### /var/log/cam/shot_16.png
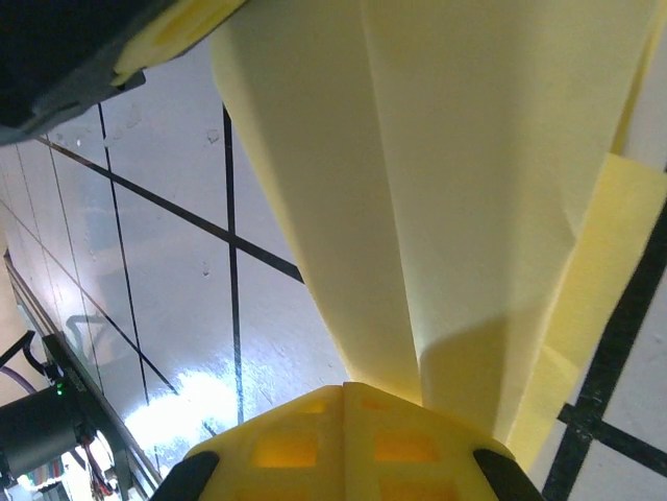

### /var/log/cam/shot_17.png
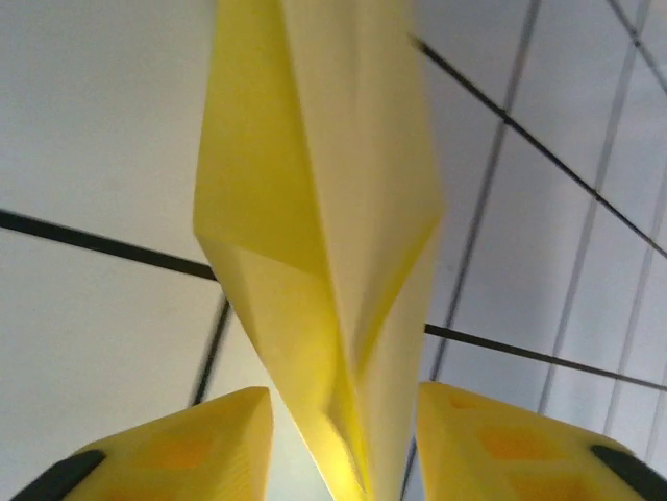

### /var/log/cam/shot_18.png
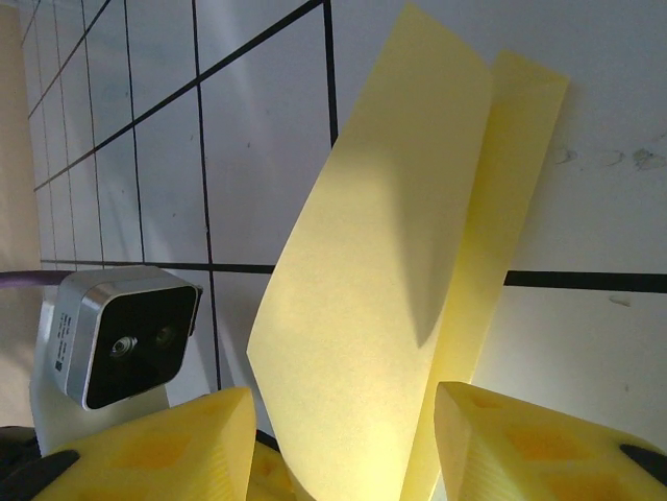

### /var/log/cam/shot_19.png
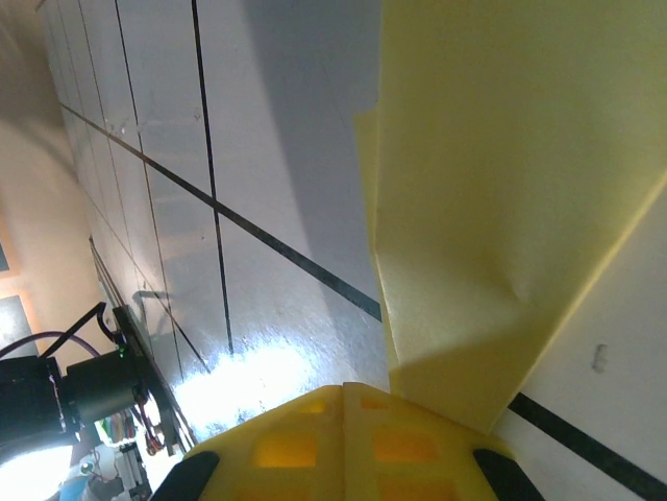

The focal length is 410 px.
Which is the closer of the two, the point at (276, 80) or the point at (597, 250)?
the point at (597, 250)

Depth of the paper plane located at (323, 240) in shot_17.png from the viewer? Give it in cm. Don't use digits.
thirteen centimetres

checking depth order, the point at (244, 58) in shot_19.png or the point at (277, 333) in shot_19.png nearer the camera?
the point at (244, 58) in shot_19.png

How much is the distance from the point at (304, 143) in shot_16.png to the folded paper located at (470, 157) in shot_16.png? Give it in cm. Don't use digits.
four centimetres

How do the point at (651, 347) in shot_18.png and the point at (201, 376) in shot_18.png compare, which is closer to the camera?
the point at (651, 347) in shot_18.png

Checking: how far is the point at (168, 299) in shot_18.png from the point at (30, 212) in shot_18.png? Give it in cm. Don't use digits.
sixty-four centimetres

